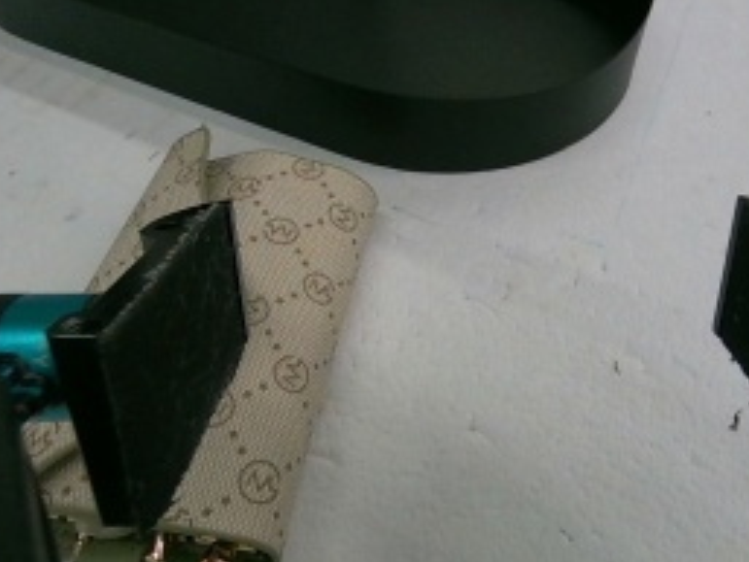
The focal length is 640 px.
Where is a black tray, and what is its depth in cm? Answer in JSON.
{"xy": [421, 45], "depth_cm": 25.2}
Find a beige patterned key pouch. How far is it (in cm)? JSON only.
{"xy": [304, 205], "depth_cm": 16.7}
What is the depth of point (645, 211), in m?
0.201
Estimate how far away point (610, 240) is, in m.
0.193
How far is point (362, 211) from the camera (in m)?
0.177
